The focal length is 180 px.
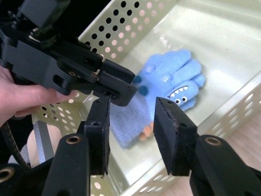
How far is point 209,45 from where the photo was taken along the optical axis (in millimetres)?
232

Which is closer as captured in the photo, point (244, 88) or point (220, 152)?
point (220, 152)

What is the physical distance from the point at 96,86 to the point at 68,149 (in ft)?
0.364

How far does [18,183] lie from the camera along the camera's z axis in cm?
4.8

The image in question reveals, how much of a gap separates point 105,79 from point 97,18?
12.5cm

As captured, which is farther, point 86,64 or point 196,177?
point 86,64

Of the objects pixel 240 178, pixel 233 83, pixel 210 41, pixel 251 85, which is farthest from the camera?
pixel 210 41

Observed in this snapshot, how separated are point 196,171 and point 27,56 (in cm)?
13.9

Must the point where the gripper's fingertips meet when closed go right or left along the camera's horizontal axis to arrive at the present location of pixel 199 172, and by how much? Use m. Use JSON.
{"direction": "right", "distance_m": 0.027}

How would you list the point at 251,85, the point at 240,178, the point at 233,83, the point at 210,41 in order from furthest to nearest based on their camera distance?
1. the point at 210,41
2. the point at 233,83
3. the point at 251,85
4. the point at 240,178

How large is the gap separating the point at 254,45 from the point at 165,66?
9.5cm

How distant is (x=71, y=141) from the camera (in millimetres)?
68

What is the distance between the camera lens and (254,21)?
0.699 feet

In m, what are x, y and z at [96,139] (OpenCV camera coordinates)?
(-0.014, 0.017, 0.072)

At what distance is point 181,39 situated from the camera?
25.9cm

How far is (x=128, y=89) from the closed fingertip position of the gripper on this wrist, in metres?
0.064

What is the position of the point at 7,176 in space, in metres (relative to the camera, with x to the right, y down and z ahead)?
(-0.037, 0.024, 0.050)

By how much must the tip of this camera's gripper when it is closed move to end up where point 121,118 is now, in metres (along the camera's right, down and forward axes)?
(-0.009, 0.018, 0.101)

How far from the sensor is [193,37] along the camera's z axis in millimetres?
249

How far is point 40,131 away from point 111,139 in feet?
0.301

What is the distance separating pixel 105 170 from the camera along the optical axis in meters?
0.080

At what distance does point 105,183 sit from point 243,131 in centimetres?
15.5

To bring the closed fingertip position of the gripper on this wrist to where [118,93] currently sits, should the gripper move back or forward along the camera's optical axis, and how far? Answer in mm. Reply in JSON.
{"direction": "forward", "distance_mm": 66}

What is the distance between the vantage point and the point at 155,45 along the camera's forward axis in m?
0.280

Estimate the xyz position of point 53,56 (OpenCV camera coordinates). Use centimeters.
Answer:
(-6.2, -3.3, 13.8)

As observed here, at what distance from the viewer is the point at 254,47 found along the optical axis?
0.202 meters
